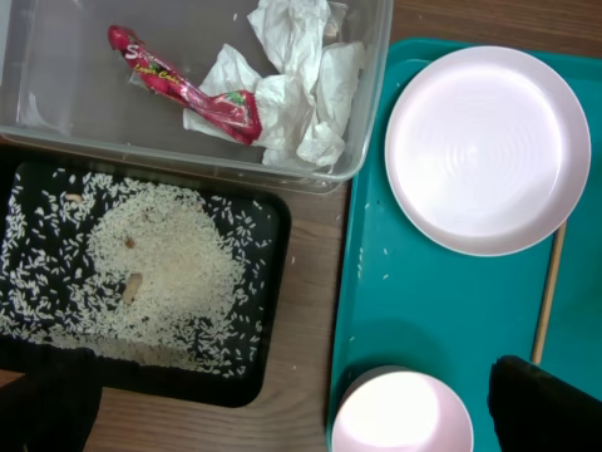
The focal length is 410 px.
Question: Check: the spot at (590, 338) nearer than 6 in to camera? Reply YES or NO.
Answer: NO

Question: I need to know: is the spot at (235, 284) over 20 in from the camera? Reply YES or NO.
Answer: NO

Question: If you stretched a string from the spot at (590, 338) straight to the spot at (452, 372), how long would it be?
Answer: I get 5.5 in.

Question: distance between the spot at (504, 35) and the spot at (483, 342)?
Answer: approx 11.5 in

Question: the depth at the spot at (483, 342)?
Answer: It's 15.3 in away.

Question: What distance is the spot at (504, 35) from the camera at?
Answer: Its depth is about 15.2 in.

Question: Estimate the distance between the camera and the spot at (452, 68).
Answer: That's 14.7 in.

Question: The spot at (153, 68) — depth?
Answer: 12.8 in, roughly.

